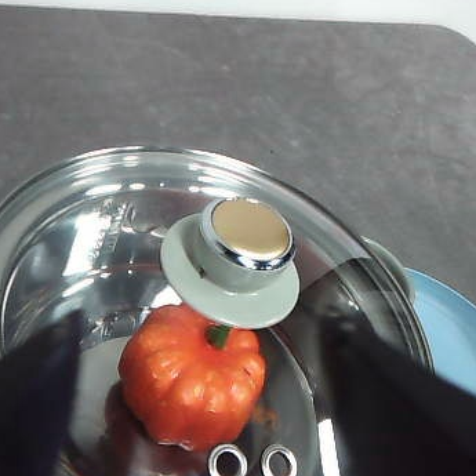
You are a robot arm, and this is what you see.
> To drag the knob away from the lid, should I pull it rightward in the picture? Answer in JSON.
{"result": "yes"}
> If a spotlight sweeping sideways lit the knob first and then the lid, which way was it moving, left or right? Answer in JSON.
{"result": "left"}
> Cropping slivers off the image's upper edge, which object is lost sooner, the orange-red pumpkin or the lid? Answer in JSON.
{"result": "the lid"}
